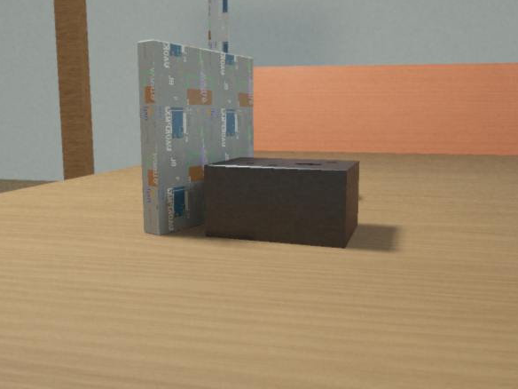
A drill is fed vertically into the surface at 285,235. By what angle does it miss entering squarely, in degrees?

About 90°.

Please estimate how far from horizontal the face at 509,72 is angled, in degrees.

About 90°.

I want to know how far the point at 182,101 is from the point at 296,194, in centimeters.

About 10.4 cm.

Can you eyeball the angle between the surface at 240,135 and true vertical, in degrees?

About 0°.

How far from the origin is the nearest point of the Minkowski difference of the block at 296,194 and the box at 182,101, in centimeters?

About 0.6 cm.

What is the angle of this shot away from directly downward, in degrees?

About 80°.

